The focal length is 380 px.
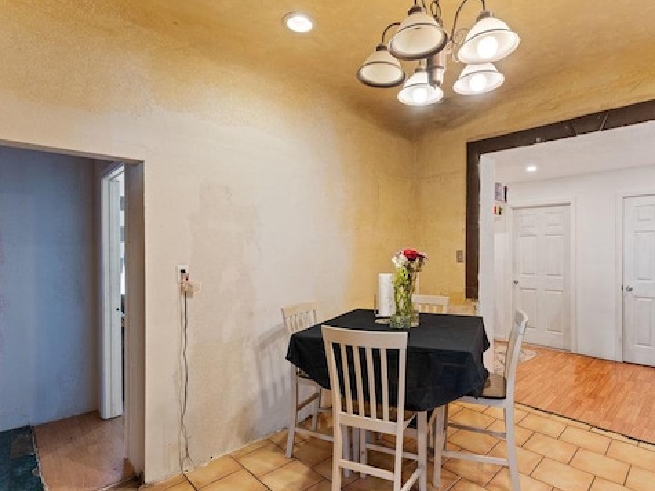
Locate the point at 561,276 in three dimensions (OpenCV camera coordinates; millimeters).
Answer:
(3020, 401, 4546)

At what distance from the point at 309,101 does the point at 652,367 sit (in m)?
4.54

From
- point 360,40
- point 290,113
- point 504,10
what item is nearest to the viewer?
point 504,10

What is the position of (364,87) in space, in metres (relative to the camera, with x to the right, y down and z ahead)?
(0.30, -1.23, 2.96)

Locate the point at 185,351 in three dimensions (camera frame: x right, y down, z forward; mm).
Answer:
(-824, 627, 2299)

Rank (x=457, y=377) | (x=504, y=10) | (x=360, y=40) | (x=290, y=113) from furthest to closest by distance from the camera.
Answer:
(x=290, y=113) > (x=360, y=40) > (x=504, y=10) > (x=457, y=377)

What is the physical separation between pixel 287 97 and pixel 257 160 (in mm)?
557

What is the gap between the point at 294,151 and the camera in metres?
2.84

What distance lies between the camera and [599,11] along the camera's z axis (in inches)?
75.2

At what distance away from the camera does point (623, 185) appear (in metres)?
4.03

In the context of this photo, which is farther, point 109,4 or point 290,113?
point 290,113

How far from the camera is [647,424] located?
2.52 meters

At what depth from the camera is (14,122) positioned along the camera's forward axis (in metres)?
1.83

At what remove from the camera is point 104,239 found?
10.1ft

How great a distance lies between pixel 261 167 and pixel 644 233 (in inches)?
166

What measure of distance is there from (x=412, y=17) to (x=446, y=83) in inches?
65.3

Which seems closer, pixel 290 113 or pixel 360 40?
pixel 360 40

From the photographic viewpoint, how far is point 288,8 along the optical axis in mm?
2063

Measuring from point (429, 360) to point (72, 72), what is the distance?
220cm

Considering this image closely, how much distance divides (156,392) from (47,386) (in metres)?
1.46

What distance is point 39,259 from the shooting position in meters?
3.04

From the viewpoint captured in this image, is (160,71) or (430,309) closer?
(160,71)

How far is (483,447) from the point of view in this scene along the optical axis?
7.62 feet
